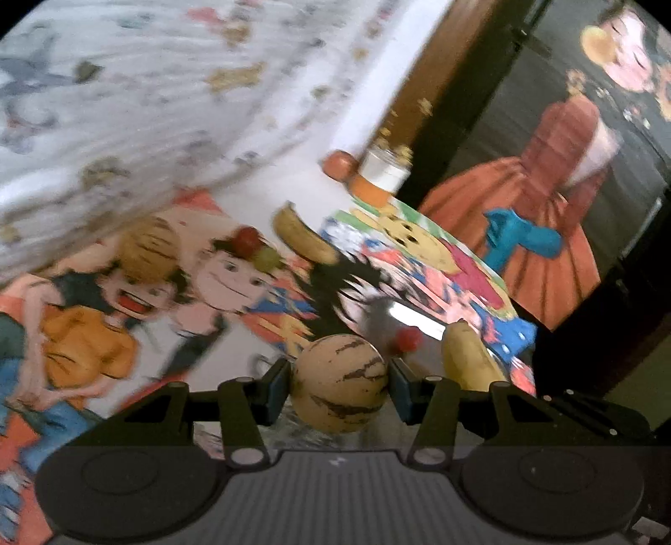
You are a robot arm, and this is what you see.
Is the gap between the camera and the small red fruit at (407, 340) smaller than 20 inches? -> yes
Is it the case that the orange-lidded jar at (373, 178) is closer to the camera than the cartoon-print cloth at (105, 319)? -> no
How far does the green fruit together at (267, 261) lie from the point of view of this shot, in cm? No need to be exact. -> approximately 29 centimetres
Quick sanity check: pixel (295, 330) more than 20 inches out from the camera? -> no
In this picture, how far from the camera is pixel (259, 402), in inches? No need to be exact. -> approximately 4 inches
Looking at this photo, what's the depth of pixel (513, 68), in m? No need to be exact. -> approximately 0.56 metres
